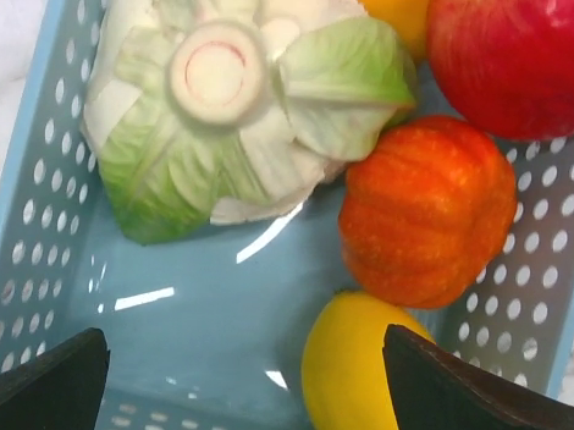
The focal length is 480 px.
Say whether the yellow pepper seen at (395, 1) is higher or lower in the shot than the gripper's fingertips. Higher.
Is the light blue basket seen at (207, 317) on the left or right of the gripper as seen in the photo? left
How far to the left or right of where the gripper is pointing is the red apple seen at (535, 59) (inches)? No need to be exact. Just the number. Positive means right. 4
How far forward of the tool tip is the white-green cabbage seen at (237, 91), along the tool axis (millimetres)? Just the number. 69
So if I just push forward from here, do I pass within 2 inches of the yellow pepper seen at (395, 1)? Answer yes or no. No.
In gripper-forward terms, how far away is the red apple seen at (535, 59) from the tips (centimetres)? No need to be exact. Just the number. 6
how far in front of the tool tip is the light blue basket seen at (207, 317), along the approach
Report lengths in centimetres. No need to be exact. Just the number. 6
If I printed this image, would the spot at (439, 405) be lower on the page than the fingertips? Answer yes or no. Yes.
